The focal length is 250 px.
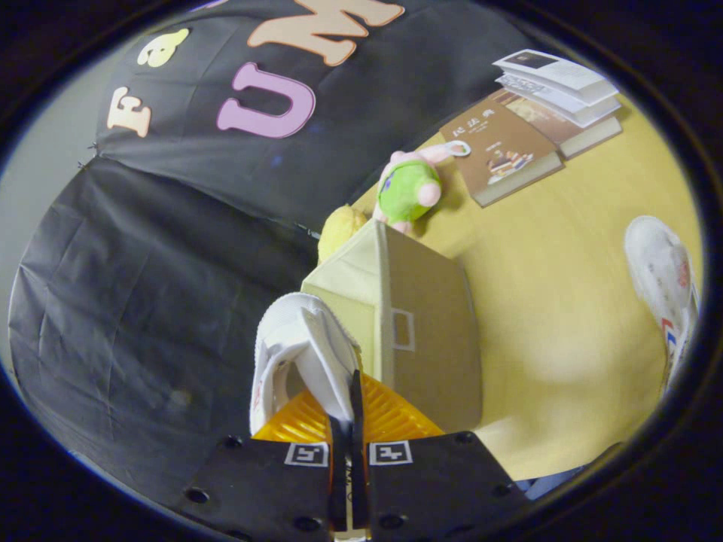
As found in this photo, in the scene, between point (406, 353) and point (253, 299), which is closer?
point (406, 353)

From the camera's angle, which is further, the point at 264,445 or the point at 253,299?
the point at 253,299

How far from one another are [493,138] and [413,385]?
43.2 centimetres

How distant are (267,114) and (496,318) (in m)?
0.778

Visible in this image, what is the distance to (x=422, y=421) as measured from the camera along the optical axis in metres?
0.085

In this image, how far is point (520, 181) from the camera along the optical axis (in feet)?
0.940

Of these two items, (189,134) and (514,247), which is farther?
(189,134)

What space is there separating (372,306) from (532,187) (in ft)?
1.178

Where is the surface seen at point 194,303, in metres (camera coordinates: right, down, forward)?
(-0.567, 0.124, 0.700)

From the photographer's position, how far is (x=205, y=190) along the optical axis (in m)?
0.787

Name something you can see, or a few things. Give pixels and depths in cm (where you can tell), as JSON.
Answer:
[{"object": "storage box", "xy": [418, 331], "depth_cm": 21.8}, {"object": "worktop", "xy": [562, 300]}, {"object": "green plush toy", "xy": [414, 188], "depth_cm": 37.8}, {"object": "white shoe", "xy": [301, 354]}]

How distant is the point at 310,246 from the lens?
1077mm

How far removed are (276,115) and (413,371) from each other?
29.94 inches

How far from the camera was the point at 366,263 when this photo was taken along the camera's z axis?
1.086 feet

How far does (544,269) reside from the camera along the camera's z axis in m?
0.245

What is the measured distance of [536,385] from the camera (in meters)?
0.200

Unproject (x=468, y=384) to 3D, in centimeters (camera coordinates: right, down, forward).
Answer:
(12.4, 14.5, 23.5)

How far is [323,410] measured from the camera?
0.095 metres
